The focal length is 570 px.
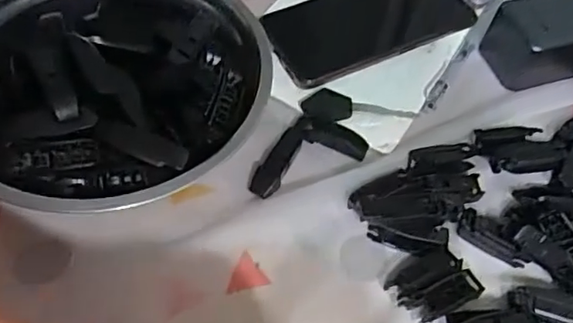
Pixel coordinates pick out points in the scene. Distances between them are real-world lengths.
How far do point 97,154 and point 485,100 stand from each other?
28.4 cm

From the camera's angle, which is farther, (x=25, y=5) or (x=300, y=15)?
(x=300, y=15)

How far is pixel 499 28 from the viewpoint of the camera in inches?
17.37

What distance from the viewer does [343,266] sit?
1.168 ft

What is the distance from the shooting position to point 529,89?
0.441 m

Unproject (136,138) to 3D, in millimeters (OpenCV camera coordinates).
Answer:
(-87, -13, 329)

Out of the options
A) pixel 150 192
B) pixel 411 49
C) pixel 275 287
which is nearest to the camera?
pixel 150 192

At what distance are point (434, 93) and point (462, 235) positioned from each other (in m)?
0.115

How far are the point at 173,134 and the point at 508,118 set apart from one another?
0.807ft

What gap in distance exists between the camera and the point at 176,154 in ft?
1.081

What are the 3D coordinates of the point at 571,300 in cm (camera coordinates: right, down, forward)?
(17.0, 8.3, 34.1)

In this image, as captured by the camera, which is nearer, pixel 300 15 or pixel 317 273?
pixel 317 273

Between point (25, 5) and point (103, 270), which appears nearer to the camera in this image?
point (103, 270)

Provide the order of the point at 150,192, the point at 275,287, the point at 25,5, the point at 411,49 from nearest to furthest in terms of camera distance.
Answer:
the point at 150,192 → the point at 275,287 → the point at 25,5 → the point at 411,49

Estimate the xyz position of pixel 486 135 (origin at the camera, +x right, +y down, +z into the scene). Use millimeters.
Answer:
(141, -18, 402)

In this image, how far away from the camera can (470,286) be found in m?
0.339

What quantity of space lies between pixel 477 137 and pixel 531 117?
0.183 feet

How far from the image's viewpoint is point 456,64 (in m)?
0.445

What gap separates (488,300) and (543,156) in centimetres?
11.4

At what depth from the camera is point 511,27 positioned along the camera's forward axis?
438 millimetres

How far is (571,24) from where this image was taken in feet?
1.409

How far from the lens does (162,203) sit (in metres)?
0.363

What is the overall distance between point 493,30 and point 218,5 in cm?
21.3
